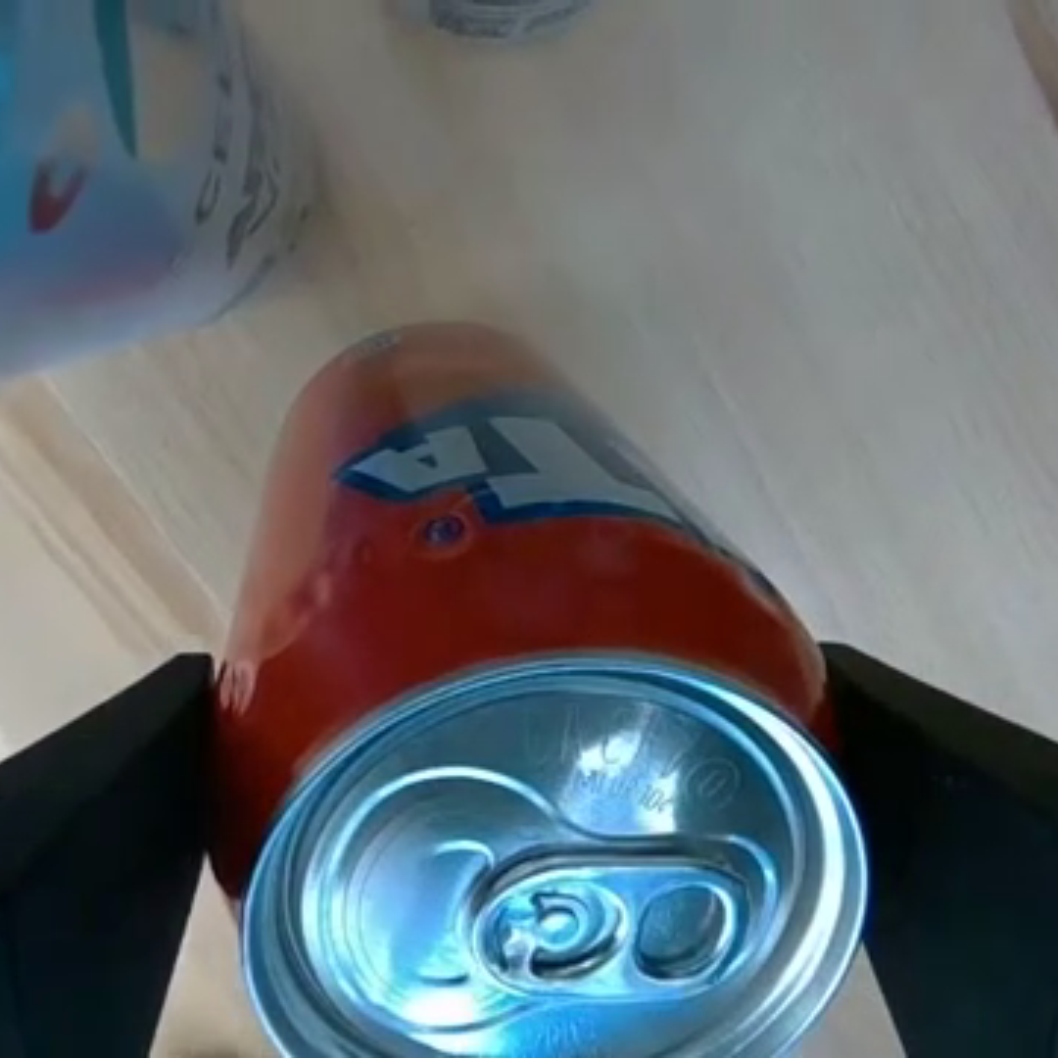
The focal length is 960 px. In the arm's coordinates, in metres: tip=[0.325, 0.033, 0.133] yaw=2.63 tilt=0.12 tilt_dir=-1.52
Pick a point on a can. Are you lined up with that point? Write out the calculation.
Can: at (542, 853)
Where the gripper would land: (497, 702)
Error right in the image ≈ 0.004 m
Error up in the image ≈ 0.000 m
Image right, in the arm's axes = (cos(yaw), sin(yaw)) = (cos(2.63), sin(2.63)) = (-0.872, 0.490)
Image up, in the arm's axes = (-sin(yaw), cos(yaw)) = (-0.490, -0.872)
Move = error right * image right + error up * image up = 0.004 * (-0.872, 0.490) + 0.000 * (-0.490, -0.872) = (-0.003, 0.002) m
Goal = tip + move = (0.325, 0.033) + (-0.003, 0.002) = (0.322, 0.035) m
Distance to move = sqrt((-0.003)^2 + 0.002^2) = 0.004 m
Lined up (within 0.02 m)? 0.004 < 0.02, so yes
